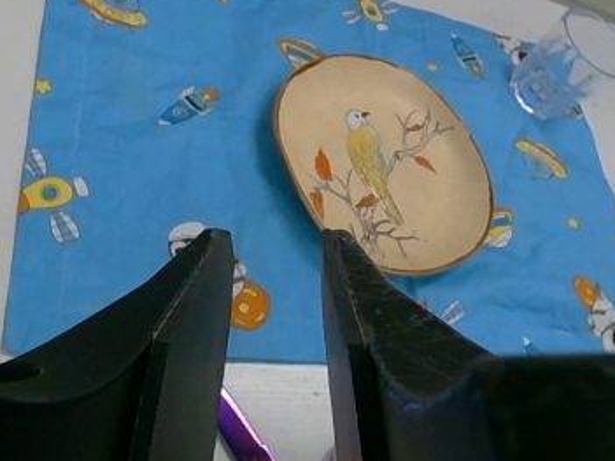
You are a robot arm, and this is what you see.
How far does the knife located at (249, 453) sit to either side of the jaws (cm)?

2.3 cm left.

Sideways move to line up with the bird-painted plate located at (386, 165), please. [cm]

7.7 cm right.

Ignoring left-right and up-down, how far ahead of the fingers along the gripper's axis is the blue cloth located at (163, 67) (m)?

0.300 m.

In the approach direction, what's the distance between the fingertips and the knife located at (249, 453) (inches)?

1.6 in.

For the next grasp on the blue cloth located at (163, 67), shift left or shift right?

Left.

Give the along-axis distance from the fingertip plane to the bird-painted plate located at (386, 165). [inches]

10.6 in.

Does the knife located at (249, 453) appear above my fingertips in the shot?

No.

